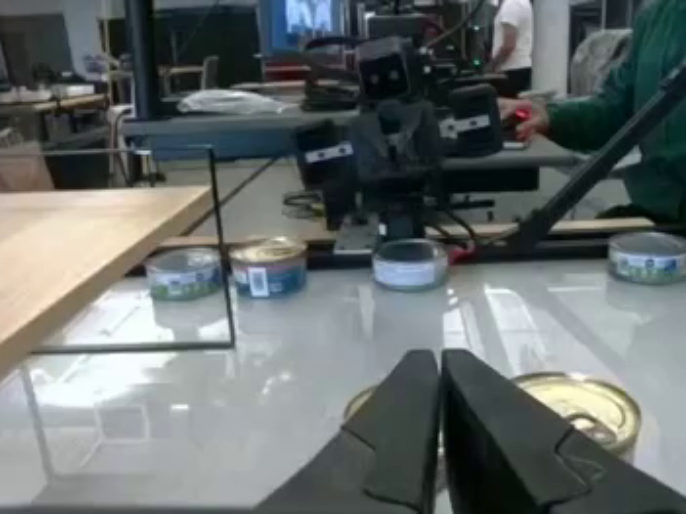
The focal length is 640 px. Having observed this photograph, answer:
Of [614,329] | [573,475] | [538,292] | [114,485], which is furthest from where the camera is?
[538,292]

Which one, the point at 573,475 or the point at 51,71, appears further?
the point at 51,71

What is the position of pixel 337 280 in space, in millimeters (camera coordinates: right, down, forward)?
(-6, 27, 718)

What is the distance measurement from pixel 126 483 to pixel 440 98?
0.395 m

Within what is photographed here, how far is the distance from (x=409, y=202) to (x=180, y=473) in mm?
433

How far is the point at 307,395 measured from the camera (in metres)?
0.487

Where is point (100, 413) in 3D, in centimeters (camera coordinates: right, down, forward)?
(-18.0, 11.7, 48.1)

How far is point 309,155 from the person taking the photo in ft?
1.947

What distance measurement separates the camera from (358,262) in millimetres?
762

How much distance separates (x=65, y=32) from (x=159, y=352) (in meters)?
4.887

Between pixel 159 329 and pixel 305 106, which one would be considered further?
pixel 305 106

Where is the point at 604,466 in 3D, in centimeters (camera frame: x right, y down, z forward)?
(2.7, 2.2, 6.4)

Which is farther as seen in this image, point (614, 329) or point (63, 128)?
point (63, 128)

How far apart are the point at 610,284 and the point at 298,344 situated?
13.40 inches

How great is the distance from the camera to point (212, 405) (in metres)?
0.481

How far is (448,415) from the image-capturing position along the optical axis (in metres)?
0.090

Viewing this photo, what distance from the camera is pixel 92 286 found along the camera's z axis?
32.4 cm

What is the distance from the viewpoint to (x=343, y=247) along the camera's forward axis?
2.569 ft

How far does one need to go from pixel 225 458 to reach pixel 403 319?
0.798ft

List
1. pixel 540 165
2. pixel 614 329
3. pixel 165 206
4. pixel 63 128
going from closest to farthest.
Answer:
1. pixel 165 206
2. pixel 614 329
3. pixel 540 165
4. pixel 63 128

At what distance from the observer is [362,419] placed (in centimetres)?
7.7

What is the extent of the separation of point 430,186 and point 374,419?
2.227ft

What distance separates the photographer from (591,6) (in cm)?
405.7
